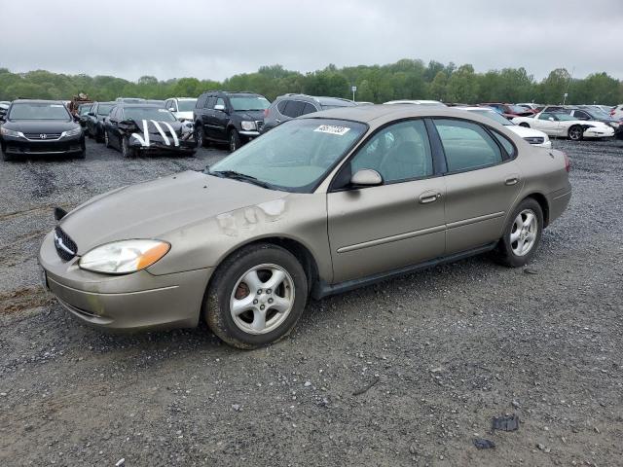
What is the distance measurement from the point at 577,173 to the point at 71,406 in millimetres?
11753

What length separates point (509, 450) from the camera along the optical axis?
2348 millimetres

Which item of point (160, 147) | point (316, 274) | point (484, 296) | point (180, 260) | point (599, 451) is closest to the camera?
point (599, 451)

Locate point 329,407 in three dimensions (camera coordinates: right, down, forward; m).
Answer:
(0.10, 0.95, 2.66)

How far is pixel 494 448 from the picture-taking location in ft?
7.77

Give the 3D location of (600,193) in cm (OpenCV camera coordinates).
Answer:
(522, -73, 884)

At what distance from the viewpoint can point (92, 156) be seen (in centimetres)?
1328

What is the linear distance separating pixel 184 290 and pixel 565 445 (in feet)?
7.08

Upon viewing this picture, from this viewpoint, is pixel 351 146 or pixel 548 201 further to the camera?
pixel 548 201

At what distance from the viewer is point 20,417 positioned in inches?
101

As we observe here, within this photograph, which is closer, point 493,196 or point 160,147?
point 493,196

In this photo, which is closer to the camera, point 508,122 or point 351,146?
point 351,146

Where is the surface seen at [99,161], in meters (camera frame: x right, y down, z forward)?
(-5.25, -1.78, 12.14)

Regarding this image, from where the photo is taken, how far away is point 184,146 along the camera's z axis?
1267cm

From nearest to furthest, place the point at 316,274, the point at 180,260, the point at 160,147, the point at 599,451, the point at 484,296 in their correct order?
the point at 599,451
the point at 180,260
the point at 316,274
the point at 484,296
the point at 160,147

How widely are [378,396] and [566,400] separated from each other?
1.04 m

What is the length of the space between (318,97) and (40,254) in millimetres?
9735

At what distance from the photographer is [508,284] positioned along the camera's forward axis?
437 centimetres

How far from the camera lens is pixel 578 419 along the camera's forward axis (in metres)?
2.57

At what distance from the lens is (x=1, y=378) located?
9.45 feet

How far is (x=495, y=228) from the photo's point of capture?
4.38m

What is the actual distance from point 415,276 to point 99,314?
2.76m

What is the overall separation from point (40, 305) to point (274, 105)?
9.93 meters
